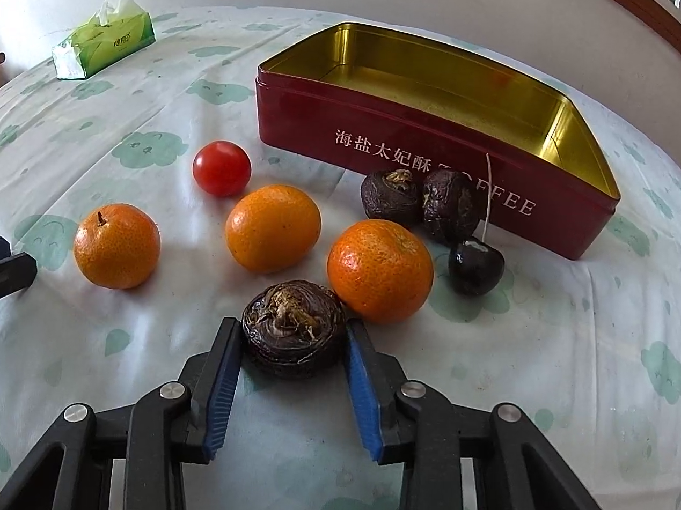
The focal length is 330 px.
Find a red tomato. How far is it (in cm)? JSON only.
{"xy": [222, 168], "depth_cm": 16.3}
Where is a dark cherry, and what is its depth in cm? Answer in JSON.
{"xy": [475, 269], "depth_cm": 12.8}
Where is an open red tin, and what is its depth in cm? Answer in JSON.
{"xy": [346, 116], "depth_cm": 16.9}
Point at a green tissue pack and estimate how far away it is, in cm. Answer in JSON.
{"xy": [104, 40], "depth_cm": 32.3}
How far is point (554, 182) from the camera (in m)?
0.129
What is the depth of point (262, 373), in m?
0.118
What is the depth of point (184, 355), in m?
0.121
